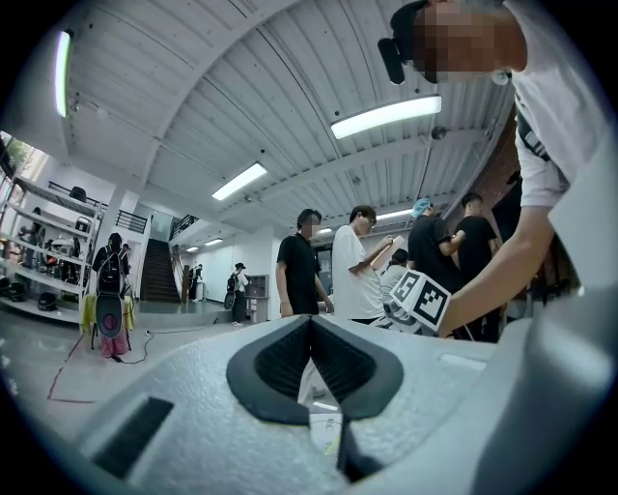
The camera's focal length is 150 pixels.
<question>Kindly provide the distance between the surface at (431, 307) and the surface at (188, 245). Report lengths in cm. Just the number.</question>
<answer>741.7</answer>
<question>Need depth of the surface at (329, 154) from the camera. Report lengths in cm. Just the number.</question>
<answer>210.3</answer>
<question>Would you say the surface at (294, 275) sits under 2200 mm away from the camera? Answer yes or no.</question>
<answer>yes</answer>
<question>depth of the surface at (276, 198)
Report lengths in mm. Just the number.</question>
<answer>3264</answer>
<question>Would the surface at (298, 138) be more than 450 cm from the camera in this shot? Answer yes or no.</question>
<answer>no</answer>
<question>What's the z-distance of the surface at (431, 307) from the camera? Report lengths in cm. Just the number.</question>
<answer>17.0</answer>
